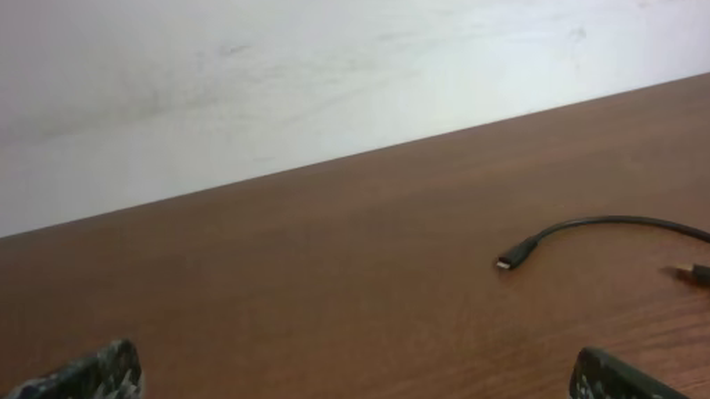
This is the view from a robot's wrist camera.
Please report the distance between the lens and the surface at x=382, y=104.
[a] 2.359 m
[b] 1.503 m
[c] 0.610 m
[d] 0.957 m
[c] 0.610 m
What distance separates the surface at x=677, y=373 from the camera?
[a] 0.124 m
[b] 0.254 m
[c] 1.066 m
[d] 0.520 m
[b] 0.254 m
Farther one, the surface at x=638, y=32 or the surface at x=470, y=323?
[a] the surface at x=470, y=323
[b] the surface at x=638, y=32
[b] the surface at x=638, y=32
